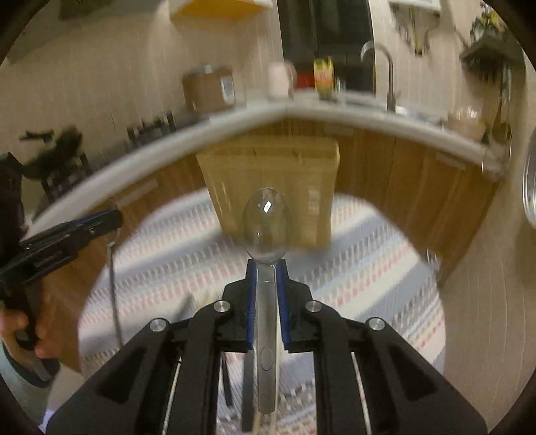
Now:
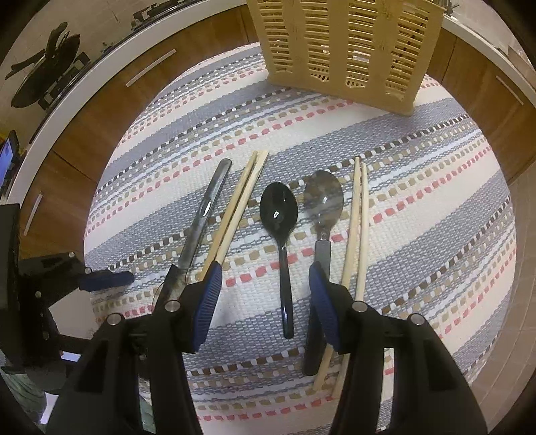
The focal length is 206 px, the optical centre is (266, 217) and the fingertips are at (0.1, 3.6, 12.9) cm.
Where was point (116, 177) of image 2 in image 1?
[109, 288]
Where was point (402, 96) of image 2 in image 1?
[315, 239]
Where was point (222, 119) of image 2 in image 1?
[187, 261]
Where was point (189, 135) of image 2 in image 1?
[164, 270]
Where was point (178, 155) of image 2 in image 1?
[157, 284]
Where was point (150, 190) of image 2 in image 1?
[138, 308]
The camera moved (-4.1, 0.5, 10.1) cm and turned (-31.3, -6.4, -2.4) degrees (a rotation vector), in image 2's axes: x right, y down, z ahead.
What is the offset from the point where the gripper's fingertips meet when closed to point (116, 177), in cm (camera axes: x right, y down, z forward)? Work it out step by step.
Same point in image 1: (109, 288)
Lens distortion: too large to triangulate
Depth by eye ≈ 23.2 cm
Right of the camera ≈ -21.5 cm
Down from the camera ≈ -5.7 cm
From the fingertips = (right, down, depth) − fingertips = (-21.5, -5.7, 23.2) − (0.1, 3.6, 12.9) = (-21.6, -9.3, 10.3) cm
Between the fingers? no
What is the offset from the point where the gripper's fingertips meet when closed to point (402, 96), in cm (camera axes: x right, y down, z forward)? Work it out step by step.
Same point in image 1: (315, 239)
Lens distortion: too large to triangulate
Depth by eye ≈ 15.7 cm
Right of the camera ≈ 14.5 cm
Down from the camera ≈ -13.0 cm
From the fingertips = (right, down, depth) − fingertips = (14.5, -13.0, 15.7) − (0.1, 3.6, 12.9) = (14.4, -16.6, 2.8) cm
Between the fingers? no
